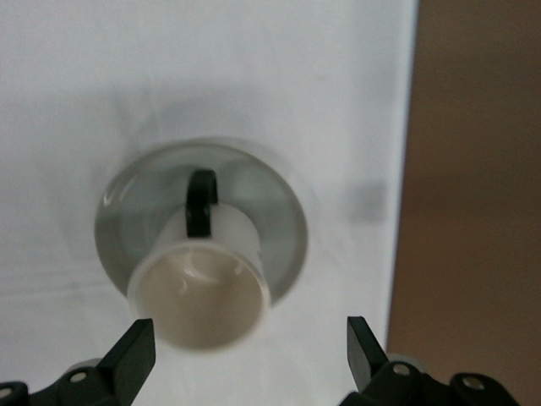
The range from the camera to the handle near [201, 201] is 213 millimeters.
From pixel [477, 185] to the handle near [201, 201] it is 239 millimeters.
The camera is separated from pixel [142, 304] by 223 millimeters.
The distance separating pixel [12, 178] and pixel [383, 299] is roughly 353 millimeters.
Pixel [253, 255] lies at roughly 251 millimeters from the camera.
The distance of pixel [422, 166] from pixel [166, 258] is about 226 millimeters.
